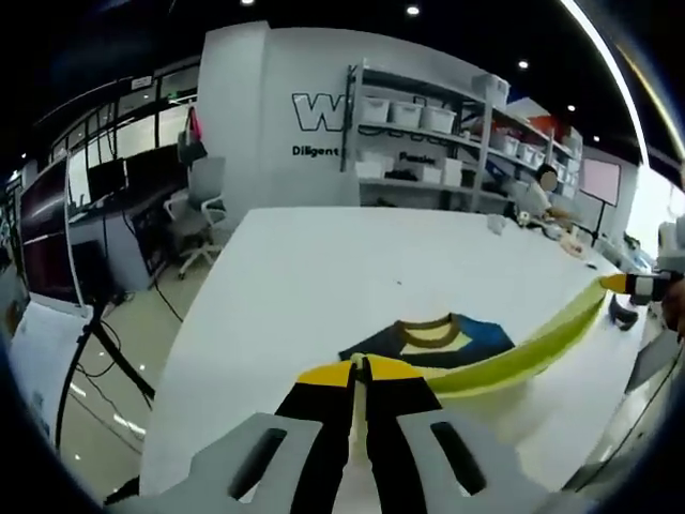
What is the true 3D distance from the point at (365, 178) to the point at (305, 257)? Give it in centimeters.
About 160.7 cm
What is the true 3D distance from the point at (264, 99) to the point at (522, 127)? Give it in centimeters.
About 340.3 cm
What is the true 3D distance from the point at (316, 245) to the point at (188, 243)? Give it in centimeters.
About 192.9 cm
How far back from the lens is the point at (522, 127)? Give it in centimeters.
About 209.5 cm
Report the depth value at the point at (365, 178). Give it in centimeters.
About 201.8 cm
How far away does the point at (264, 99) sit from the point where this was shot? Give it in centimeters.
About 194.1 cm
